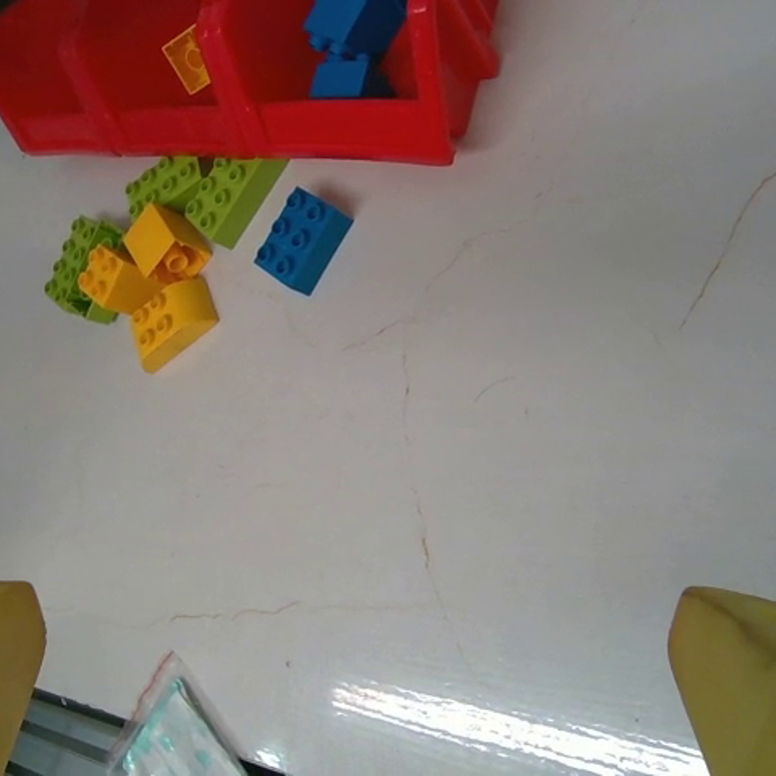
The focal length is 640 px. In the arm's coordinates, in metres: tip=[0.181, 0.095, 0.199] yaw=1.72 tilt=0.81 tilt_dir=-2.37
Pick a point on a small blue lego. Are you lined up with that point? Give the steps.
Small blue lego: pixel (341, 80)
Where the gripper would land, going straight down: (602, 539)
Error right in the image ≈ -0.103 m
Error up in the image ≈ 0.220 m
Image right, in the arm's axes = (cos(yaw), sin(yaw)) = (cos(1.72), sin(1.72)) = (-0.149, 0.989)
Image up, in the arm's axes = (-sin(yaw), cos(yaw)) = (-0.989, -0.149)
Move = error right · image right + error up · image up = -0.103 · (-0.149, 0.989) + 0.220 · (-0.989, -0.149) = (-0.202, -0.135) m
Target = tip + move = (0.181, 0.095) + (-0.202, -0.135) = (-0.021, -0.040) m
Distance to move = √((-0.202)² + (-0.135)²) = 0.243 m
Lined up (within 0.02 m)? 0.243 ≥ 0.02, so no
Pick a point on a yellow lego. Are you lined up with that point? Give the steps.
Yellow lego: pixel (180, 314)
Where the gripper would land, going straight down: (602, 539)
Error right in the image ≈ -0.226 m
Error up in the image ≈ 0.122 m
Image right, in the arm's axes = (cos(yaw), sin(yaw)) = (cos(1.72), sin(1.72)) = (-0.149, 0.989)
Image up, in the arm's axes = (-sin(yaw), cos(yaw)) = (-0.989, -0.149)
Move = error right · image right + error up · image up = -0.226 · (-0.149, 0.989) + 0.122 · (-0.989, -0.149) = (-0.087, -0.242) m
Target = tip + move = (0.181, 0.095) + (-0.087, -0.242) = (0.094, -0.147) m
Distance to move = √((-0.087)² + (-0.242)²) = 0.257 m
Lined up (within 0.02 m)? 0.257 ≥ 0.02, so no
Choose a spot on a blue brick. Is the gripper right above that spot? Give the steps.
Blue brick: pixel (303, 243)
Where the gripper would land, going straight down: (602, 539)
Error right in the image ≈ -0.134 m
Error up in the image ≈ 0.145 m
Image right, in the arm's axes = (cos(yaw), sin(yaw)) = (cos(1.72), sin(1.72)) = (-0.149, 0.989)
Image up, in the arm's axes = (-sin(yaw), cos(yaw)) = (-0.989, -0.149)
Move = error right · image right + error up · image up = -0.134 · (-0.149, 0.989) + 0.145 · (-0.989, -0.149) = (-0.123, -0.154) m
Target = tip + move = (0.181, 0.095) + (-0.123, -0.154) = (0.058, -0.059) m
Distance to move = √((-0.123)² + (-0.154)²) = 0.197 m
Lined up (within 0.02 m)? 0.197 ≥ 0.02, so no
